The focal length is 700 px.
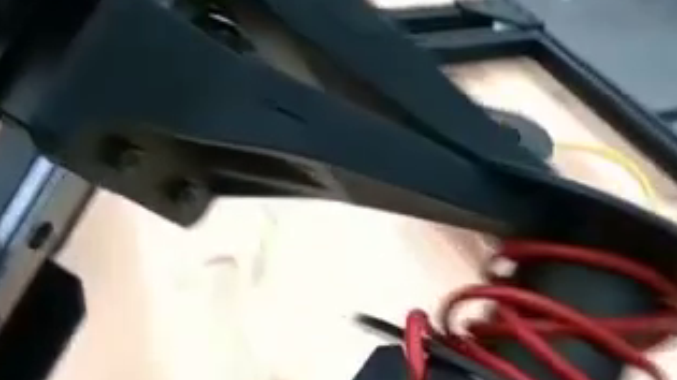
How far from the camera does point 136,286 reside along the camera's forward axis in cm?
36.5

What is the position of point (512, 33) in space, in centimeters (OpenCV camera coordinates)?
(15.1, -13.4, 61.7)

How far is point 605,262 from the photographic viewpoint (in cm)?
11.2

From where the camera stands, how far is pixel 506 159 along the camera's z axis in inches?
4.44

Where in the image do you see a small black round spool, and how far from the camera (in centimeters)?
[602,293], 11.2 centimeters

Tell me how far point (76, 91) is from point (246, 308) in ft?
0.860

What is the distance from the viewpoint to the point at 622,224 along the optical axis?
109 millimetres

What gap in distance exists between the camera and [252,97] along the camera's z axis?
0.116 metres

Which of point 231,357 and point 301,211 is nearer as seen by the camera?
point 231,357

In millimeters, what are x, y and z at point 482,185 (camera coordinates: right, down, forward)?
(23, -1, 113)

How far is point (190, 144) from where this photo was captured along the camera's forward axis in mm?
118

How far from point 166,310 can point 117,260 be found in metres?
0.047

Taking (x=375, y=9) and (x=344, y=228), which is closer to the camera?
(x=375, y=9)

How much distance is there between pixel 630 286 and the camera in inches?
4.44

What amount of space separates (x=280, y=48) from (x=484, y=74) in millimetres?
482

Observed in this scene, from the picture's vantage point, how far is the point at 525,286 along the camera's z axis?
4.52 inches

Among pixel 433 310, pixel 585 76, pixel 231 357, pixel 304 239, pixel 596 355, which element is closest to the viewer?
pixel 596 355

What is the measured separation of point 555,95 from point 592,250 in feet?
1.600
